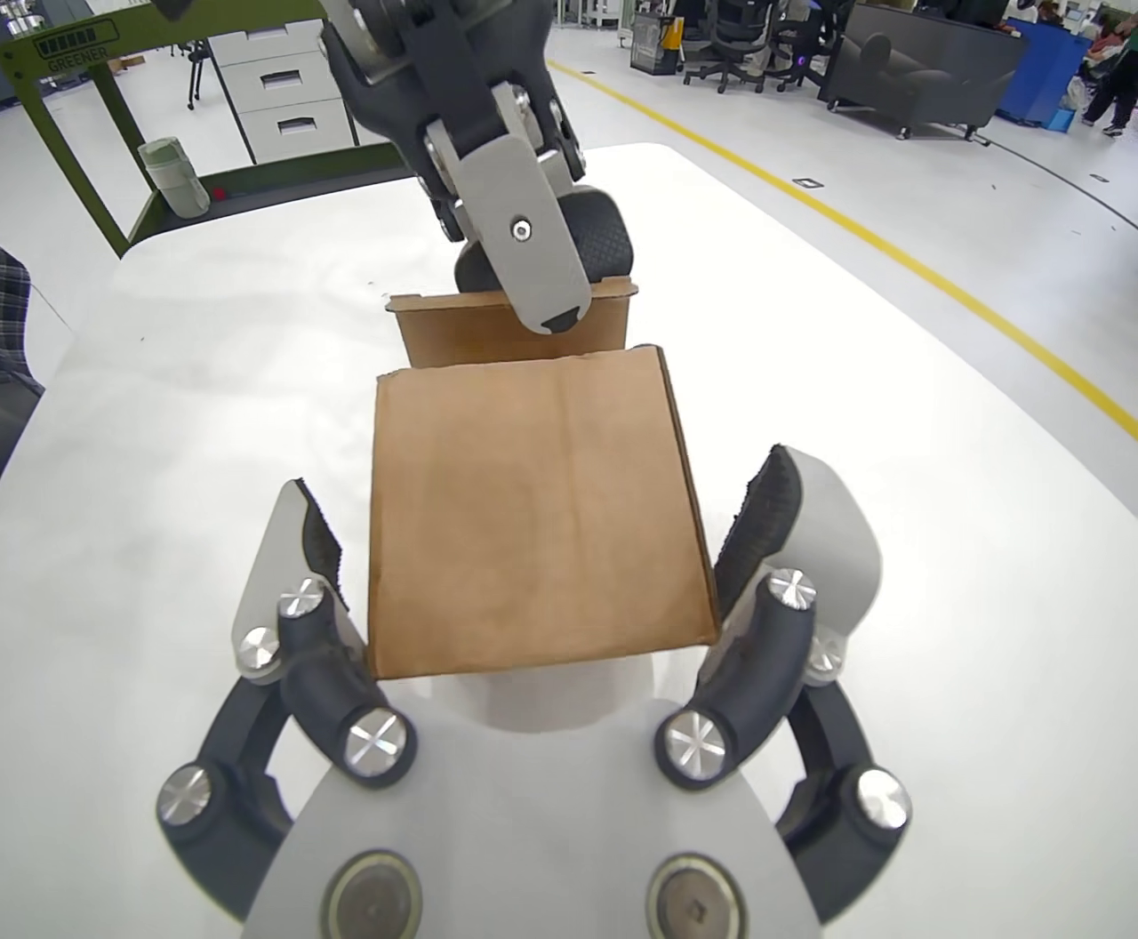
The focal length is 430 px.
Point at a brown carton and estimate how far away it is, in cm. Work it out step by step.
Location: (535, 513)
Edges: (372, 527), (694, 497)
Span in pixels = sqrt((694 - 372)^2 + (527 - 497)^2) = 323 px
Actual span: about 7.7 cm
Depth = focal length * actual span / span in pixels = 430 * 7.7 / 323 = 10.3 cm
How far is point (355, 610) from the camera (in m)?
0.179
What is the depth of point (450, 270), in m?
0.338
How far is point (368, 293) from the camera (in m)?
0.324
